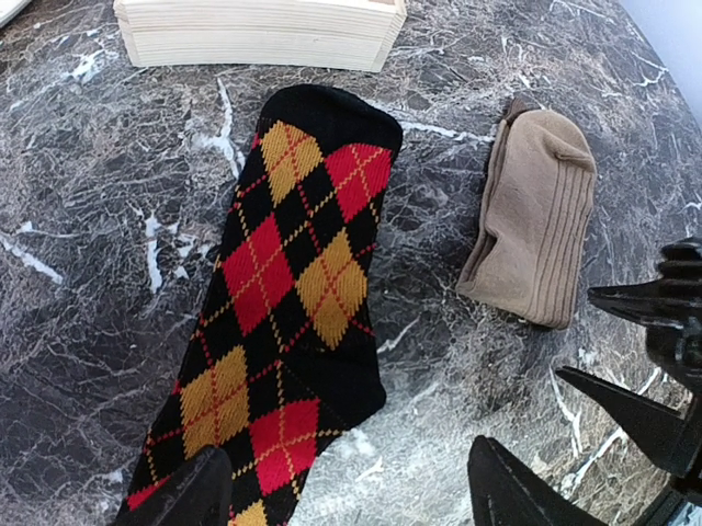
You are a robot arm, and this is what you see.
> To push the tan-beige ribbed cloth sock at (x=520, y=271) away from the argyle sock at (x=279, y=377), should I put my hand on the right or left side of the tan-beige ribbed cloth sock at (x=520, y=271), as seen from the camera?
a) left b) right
a)
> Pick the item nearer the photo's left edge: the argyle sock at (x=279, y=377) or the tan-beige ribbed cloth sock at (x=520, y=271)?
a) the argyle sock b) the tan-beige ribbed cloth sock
a)
